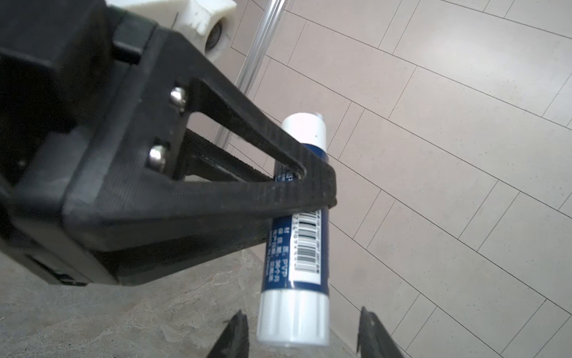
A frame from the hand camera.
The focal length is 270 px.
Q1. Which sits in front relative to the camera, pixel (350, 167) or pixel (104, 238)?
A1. pixel (104, 238)

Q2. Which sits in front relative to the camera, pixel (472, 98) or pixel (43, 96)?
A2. pixel (43, 96)

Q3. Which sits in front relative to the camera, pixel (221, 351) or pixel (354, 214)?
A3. pixel (221, 351)

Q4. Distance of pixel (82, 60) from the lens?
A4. 2.7 inches

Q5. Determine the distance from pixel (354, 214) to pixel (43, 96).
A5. 24.7 inches

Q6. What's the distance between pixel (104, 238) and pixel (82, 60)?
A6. 1.6 inches

